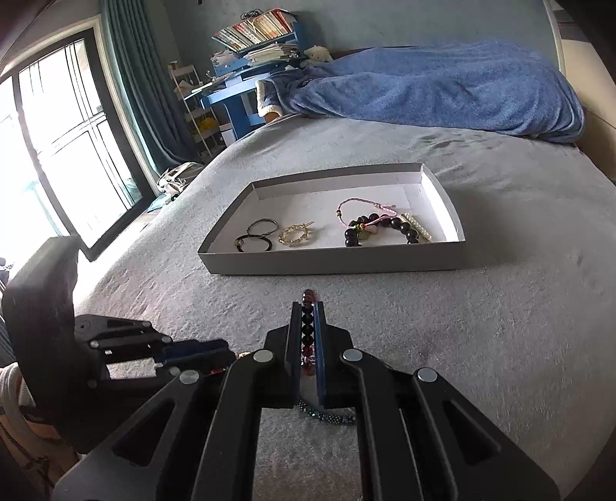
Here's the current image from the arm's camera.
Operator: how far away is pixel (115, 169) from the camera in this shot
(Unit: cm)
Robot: 143cm
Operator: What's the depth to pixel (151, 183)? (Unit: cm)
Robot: 171cm
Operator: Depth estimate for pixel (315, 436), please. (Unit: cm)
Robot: 13cm
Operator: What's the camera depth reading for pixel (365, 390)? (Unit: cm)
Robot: 6cm
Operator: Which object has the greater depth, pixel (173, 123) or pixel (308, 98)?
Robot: pixel (173, 123)
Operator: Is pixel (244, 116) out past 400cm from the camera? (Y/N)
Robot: N
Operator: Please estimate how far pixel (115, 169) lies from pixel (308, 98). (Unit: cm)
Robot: 173cm
